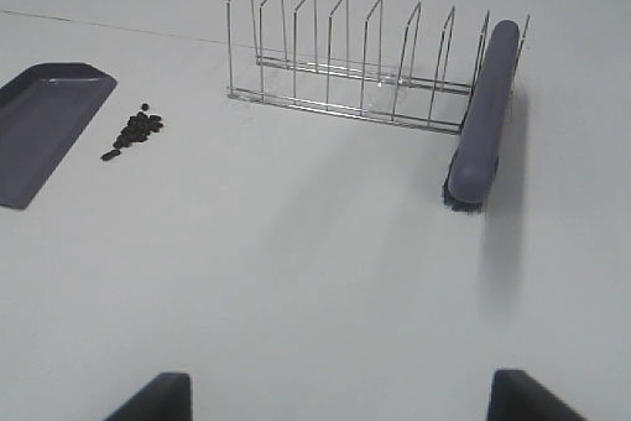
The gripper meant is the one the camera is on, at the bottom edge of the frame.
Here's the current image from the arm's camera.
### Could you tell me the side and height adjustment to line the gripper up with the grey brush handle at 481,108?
12.4 cm to the right and 0.3 cm up.

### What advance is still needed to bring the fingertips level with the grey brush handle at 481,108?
Roughly 40.5 cm.

